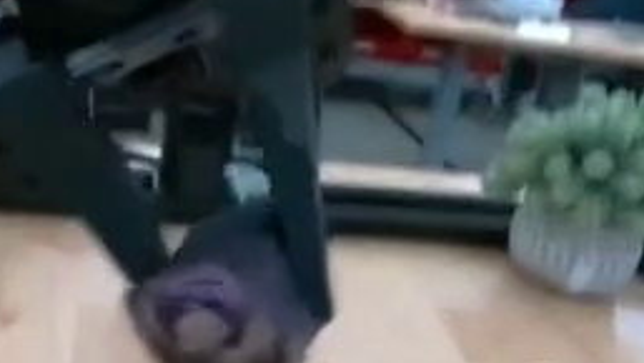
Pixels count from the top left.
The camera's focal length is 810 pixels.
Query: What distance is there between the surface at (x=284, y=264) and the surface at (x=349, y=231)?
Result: 456 mm.
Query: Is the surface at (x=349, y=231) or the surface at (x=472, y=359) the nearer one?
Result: The surface at (x=472, y=359).
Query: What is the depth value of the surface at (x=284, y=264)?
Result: 183 mm.
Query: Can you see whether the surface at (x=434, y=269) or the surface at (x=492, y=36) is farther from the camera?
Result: The surface at (x=492, y=36).
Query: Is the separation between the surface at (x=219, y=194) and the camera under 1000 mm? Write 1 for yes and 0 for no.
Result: 1
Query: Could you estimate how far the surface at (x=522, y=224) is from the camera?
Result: 609 mm.
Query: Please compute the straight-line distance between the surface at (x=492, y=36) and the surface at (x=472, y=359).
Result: 2118 mm.
